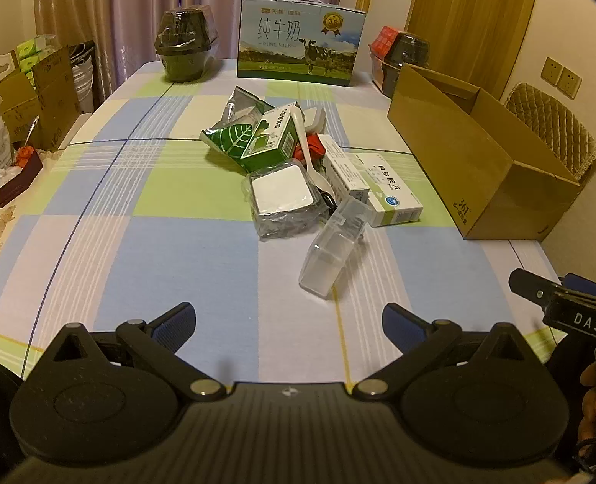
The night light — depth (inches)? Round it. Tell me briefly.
This photo doesn't show any night light.
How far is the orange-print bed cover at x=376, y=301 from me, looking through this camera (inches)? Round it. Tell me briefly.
The camera can't see the orange-print bed cover from here.
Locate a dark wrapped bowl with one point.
x=185, y=46
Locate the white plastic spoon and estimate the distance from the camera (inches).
x=300, y=127, 13 inches
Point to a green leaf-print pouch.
x=228, y=136
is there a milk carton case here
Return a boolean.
true
